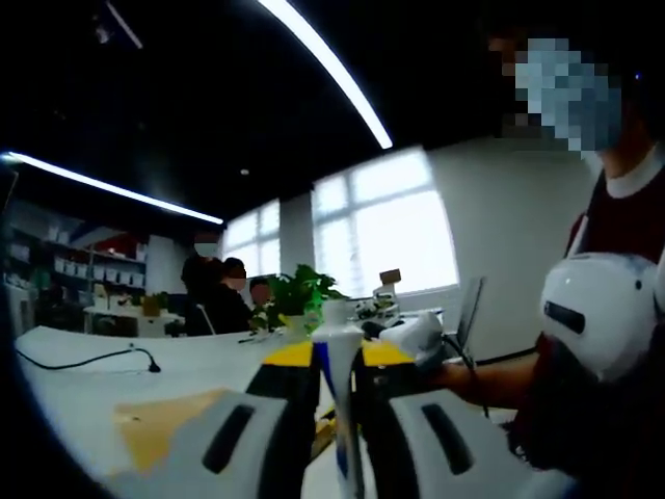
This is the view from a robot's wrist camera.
<question>What's the length of the vector from the white toothpaste tube near (338, 395) to the point at (265, 227), in meters? Number only.</question>
<answer>3.76</answer>
<question>how far is it the point at (459, 301) to the point at (333, 271)
[meters] Number only.</question>
<answer>1.59</answer>
<question>Let me know the depth of the white toothpaste tube near (338, 395). [meters] Number only.</question>
<answer>0.10</answer>
<question>What's the depth to the point at (265, 227), in meters? Number only.</question>
<answer>3.61</answer>
